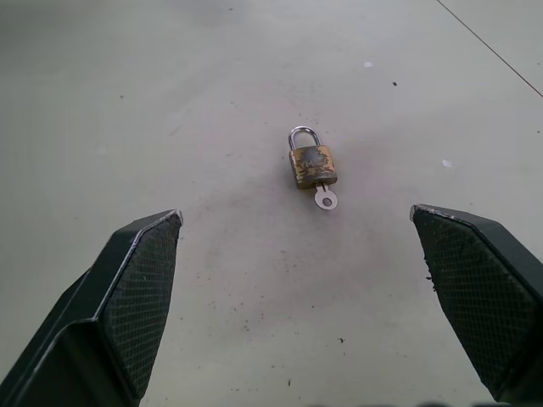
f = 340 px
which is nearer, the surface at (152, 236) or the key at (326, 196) the surface at (152, 236)
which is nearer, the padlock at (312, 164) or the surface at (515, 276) the surface at (515, 276)
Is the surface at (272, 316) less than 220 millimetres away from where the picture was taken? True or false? true
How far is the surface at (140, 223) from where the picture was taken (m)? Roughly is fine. about 0.08 metres
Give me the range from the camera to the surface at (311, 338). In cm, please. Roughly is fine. about 15 centimetres
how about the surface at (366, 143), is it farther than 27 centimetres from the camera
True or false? false
